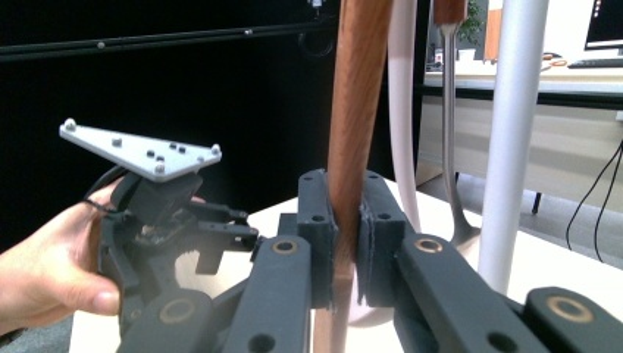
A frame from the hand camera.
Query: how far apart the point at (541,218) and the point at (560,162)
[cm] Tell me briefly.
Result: Best guess: 44 cm.
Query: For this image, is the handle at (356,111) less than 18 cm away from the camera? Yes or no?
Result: yes
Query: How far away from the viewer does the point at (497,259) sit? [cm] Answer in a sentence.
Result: I'd say 18 cm.
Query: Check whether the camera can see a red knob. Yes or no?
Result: no
